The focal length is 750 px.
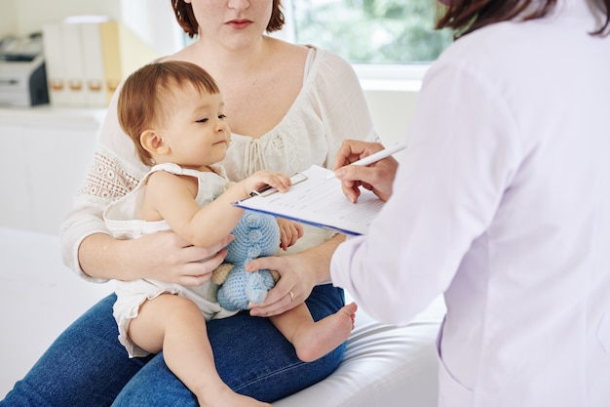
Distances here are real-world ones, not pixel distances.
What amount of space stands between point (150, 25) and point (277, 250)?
2294 mm

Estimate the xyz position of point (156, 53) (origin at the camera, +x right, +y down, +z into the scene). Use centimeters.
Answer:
(-70, -71, 355)

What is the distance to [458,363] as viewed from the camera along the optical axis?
1.01 meters

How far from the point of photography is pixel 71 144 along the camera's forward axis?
10.8ft

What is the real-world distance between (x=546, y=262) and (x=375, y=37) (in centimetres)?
239

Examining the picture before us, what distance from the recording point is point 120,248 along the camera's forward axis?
1520 mm

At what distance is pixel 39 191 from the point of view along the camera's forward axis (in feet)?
11.4

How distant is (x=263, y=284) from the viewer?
143 cm

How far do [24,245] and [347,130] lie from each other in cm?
120

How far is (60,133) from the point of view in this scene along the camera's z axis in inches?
130

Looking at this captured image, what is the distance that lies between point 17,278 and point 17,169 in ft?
4.97

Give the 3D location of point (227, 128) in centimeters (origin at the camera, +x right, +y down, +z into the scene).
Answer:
(-15, -15, 148)

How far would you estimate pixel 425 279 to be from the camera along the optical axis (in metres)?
0.87

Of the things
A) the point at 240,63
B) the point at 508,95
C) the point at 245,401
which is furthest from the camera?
the point at 240,63

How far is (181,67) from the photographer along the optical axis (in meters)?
1.46

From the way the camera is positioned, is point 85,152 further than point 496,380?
Yes

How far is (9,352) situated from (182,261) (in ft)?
2.09

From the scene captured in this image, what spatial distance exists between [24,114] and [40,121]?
93mm

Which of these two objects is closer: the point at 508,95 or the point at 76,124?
the point at 508,95

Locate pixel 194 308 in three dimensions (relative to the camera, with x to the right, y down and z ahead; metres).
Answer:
(-0.21, 0.20, 1.43)

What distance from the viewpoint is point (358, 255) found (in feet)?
3.13

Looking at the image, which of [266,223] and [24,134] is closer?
[266,223]

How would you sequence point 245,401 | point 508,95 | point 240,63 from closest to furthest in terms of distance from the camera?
point 508,95, point 245,401, point 240,63
